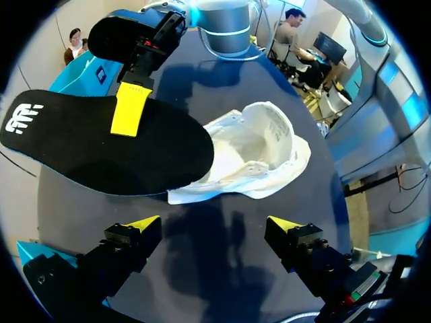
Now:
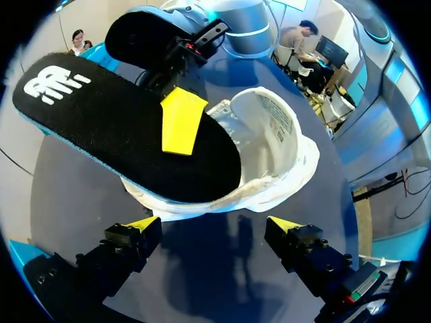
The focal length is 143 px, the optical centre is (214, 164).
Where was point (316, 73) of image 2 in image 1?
[313, 69]
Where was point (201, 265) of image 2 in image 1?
[199, 252]
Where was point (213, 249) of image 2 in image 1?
[209, 238]
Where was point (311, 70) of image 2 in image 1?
[309, 66]
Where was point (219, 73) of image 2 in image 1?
[215, 73]
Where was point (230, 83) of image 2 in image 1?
[226, 82]
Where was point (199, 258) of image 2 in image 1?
[197, 246]
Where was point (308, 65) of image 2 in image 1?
[306, 62]
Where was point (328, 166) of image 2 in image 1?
[319, 162]
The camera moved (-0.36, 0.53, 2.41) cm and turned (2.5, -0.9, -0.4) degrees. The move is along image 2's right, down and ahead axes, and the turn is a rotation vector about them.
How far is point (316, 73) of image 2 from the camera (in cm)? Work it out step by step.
In image 1: (313, 69)
Lens distortion: too large to triangulate
Estimated depth: about 129.9 cm
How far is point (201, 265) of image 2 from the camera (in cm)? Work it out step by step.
In image 1: (199, 252)
Lens distortion: too large to triangulate
Estimated depth: about 16.7 cm
